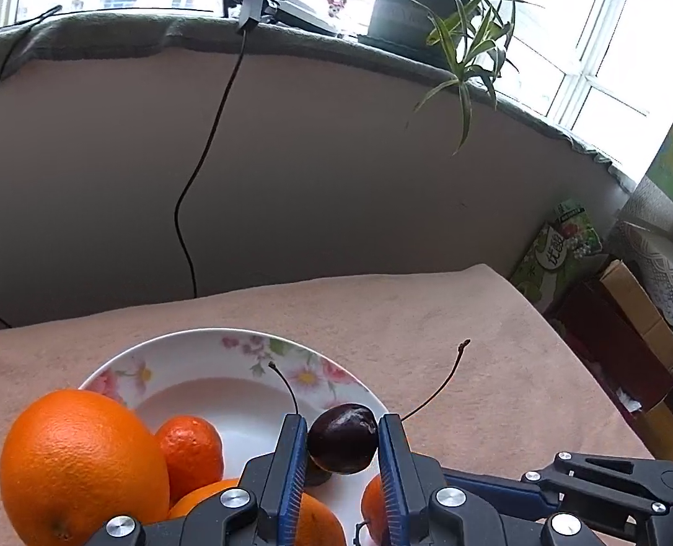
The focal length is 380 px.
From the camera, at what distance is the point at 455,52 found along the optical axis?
307 millimetres

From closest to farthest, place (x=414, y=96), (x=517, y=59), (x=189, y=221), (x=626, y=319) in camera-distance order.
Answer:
1. (x=189, y=221)
2. (x=414, y=96)
3. (x=626, y=319)
4. (x=517, y=59)

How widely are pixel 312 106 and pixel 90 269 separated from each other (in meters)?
0.281

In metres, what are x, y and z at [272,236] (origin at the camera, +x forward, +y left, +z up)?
(0.439, 0.074, 0.044)

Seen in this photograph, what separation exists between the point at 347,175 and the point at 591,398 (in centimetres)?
35.8

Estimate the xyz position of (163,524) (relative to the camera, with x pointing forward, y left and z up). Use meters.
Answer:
(0.064, 0.039, -0.054)

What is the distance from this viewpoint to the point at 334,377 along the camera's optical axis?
203 millimetres

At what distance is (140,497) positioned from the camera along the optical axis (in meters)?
0.087

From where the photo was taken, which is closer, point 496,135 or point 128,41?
point 128,41

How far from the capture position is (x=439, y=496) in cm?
7.2

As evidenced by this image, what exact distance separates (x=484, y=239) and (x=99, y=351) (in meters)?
0.630

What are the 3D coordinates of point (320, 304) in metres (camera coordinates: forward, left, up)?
(0.297, 0.012, -0.025)

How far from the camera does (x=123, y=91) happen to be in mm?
264

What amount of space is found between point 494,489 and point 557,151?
2.152 ft

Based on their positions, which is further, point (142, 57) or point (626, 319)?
point (626, 319)

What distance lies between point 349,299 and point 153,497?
234mm

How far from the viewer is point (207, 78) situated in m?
0.297

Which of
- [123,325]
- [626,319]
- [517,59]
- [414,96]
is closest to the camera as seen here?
[123,325]

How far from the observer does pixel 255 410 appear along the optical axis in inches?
7.66

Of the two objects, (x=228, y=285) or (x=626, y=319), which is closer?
(x=228, y=285)

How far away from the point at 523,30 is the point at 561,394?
1628 millimetres

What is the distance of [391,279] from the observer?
1.162 feet

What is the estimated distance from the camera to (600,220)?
847mm
